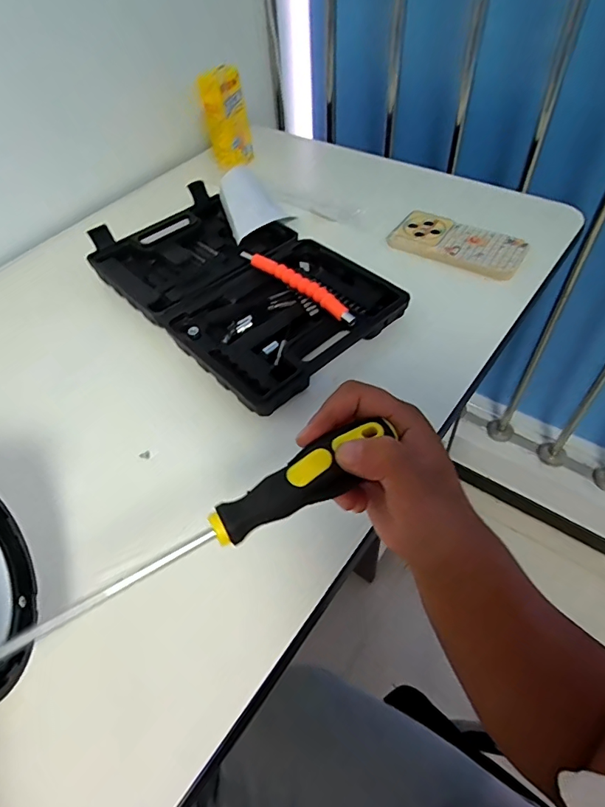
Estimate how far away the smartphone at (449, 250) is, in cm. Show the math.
Edges: (397, 226), (521, 263)
Physical span parallel to the image plane ≈ 15.7 cm
Span in pixels = √((521 − 397)² + (263 − 226)²) = 129 px
Focal length ≈ 480 px
Distance = focal length × physical span ÷ span in pixels = 480 × 15.7 ÷ 129 = 58.4 cm
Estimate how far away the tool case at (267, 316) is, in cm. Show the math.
Edges: (94, 228), (292, 399)
Physical span parallel to the image plane ≈ 30.1 cm
Span in pixels = √((292 − 94)² + (399 − 228)²) = 262 px
Distance = focal length × physical span ÷ span in pixels = 480 × 30.1 ÷ 262 = 55.1 cm
